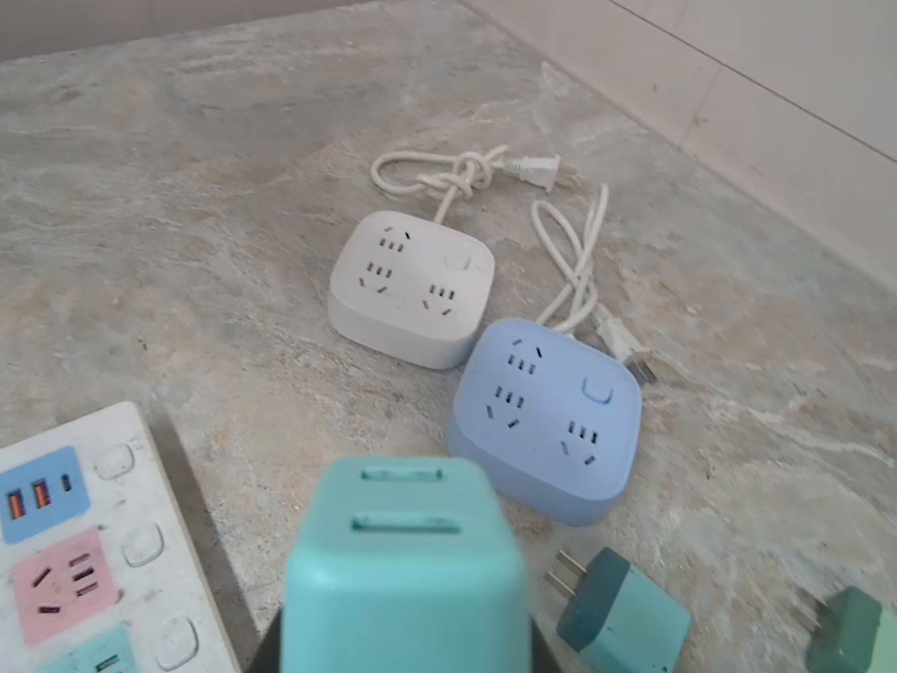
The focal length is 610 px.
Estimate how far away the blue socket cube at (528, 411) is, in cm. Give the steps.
Physical span ≈ 9.9 cm
Opposite edges: (461, 378), (633, 464)
Span in the image = √((633 - 461)² + (464 - 378)²) = 192 px
Depth = focal length · physical span / span in the image = 610 · 9.9 / 192 = 31.5 cm
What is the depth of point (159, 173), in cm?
48.0
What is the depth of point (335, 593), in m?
0.06
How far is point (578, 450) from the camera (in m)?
0.32
